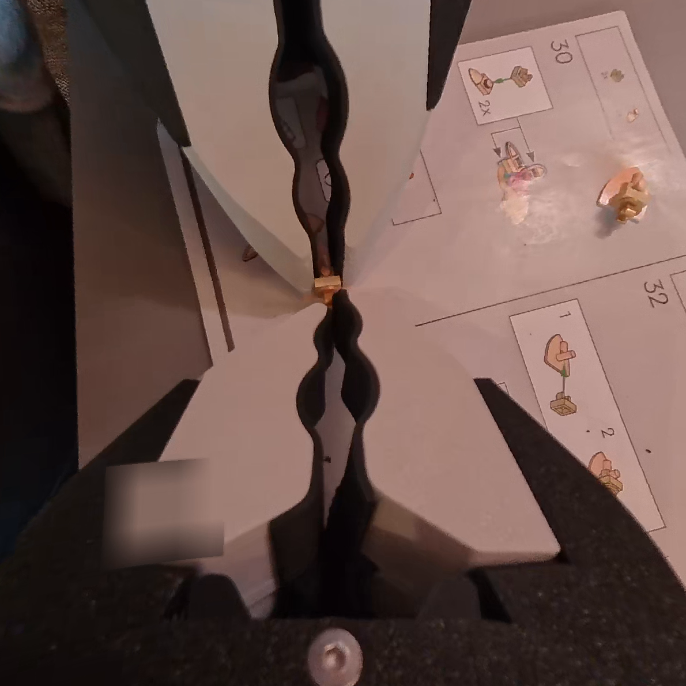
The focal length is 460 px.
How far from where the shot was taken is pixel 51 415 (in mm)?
216

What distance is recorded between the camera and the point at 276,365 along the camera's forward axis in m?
0.098

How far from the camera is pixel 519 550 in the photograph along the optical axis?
65 millimetres

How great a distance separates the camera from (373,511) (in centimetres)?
7.0

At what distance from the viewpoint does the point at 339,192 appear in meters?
0.128

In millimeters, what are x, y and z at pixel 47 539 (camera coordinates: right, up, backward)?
(-41, -27, -64)

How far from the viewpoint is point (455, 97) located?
0.168m

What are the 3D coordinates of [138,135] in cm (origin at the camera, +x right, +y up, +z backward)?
(-7.2, 7.3, -16.1)

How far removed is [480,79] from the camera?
170mm

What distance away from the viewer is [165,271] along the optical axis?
153 millimetres

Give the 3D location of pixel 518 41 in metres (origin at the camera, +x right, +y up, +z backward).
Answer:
(0.065, 0.113, -0.173)

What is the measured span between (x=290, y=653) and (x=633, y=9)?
0.236 meters

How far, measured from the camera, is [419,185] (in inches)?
6.36
